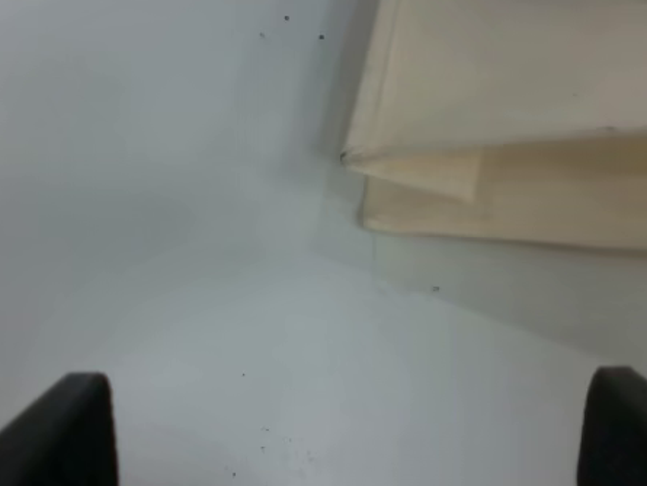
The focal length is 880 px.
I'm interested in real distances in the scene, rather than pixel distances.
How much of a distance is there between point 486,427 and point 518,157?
0.137 meters

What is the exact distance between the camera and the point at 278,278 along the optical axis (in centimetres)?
41.1

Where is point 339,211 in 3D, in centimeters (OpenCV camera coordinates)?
(0.8, -1.5, 43.1)

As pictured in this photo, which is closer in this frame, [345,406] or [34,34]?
[345,406]

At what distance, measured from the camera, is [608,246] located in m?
0.421

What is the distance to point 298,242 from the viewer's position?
0.421m

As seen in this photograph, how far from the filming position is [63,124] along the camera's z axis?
45.7 centimetres

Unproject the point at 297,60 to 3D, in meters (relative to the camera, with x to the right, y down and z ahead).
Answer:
(-0.014, -0.100, 0.482)

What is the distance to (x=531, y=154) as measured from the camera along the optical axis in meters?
0.437

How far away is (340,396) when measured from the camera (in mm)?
382

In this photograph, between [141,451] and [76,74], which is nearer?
[141,451]

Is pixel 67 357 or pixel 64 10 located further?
pixel 64 10

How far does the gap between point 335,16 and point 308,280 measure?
17.0 centimetres

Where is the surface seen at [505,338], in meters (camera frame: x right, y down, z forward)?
(0.081, 0.042, 0.397)

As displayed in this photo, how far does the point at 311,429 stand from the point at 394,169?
0.434ft

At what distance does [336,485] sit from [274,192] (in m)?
0.146

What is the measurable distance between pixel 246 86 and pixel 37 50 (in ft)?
0.389

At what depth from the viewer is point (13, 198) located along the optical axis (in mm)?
433

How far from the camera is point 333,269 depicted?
41.4 cm

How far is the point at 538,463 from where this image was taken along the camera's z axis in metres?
0.368

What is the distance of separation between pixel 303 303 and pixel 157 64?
0.546ft
